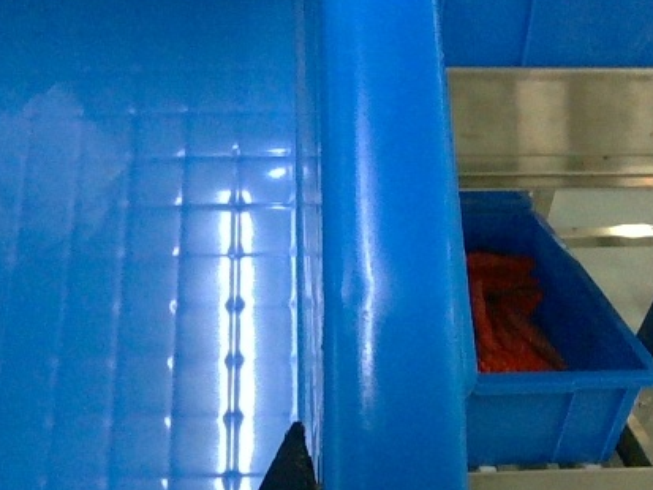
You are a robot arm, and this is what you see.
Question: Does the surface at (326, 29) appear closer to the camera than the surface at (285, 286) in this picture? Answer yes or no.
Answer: Yes

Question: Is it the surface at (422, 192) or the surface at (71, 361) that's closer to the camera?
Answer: The surface at (422, 192)

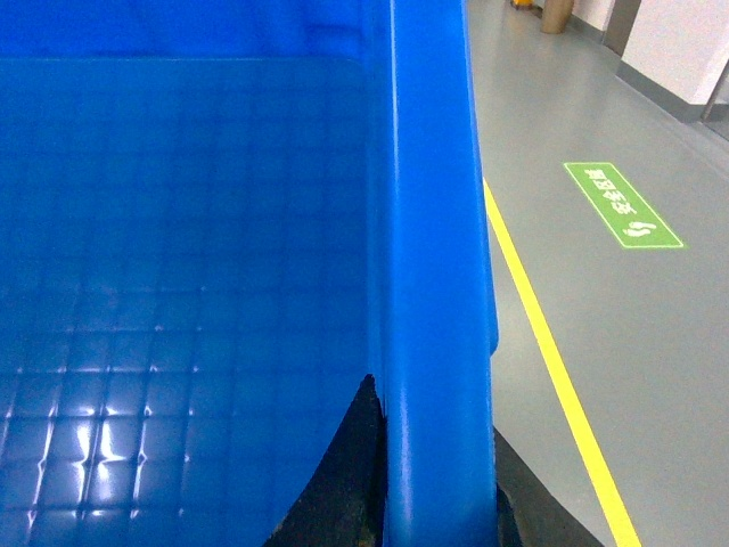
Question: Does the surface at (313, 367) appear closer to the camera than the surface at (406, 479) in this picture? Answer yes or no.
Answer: No

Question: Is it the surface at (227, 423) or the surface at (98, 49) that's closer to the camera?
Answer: The surface at (227, 423)

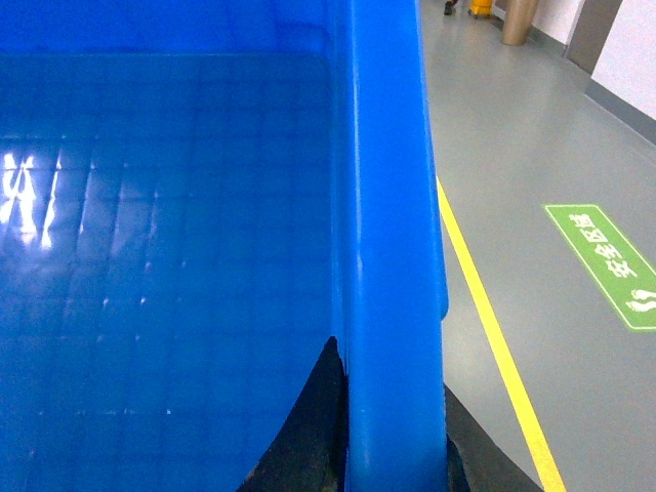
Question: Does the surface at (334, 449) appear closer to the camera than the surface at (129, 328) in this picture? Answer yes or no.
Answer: Yes

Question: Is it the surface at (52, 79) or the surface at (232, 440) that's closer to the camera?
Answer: The surface at (232, 440)

